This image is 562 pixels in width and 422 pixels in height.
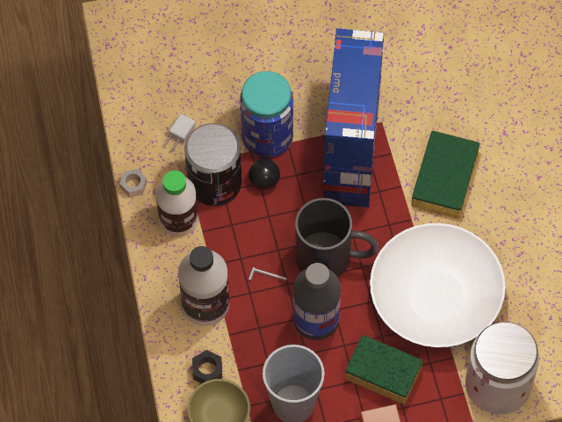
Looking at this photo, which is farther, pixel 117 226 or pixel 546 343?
pixel 117 226

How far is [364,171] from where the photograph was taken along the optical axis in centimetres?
291.0

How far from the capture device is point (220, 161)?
9.567 feet

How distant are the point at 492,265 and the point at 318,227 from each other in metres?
0.239

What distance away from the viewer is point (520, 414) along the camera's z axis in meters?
2.881

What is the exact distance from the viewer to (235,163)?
292.5 centimetres

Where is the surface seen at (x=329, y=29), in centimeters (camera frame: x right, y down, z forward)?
(6.9, -25.7, 312.8)

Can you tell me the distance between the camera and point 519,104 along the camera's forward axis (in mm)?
3076

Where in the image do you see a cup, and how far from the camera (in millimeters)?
(293, 381), 2885 millimeters

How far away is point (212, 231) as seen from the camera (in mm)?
2994

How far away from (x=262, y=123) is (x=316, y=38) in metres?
0.233

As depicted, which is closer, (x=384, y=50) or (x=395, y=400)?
(x=395, y=400)

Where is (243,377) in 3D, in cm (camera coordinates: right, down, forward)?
(-4.9, 21.9, 290.3)

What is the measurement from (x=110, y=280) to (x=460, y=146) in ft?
2.763

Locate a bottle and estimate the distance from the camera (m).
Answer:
(316,302), 2.825 m

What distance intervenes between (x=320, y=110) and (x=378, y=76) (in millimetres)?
225

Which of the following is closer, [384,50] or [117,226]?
[384,50]

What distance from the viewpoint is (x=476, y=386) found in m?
2.830

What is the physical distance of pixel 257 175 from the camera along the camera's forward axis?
2.987 metres
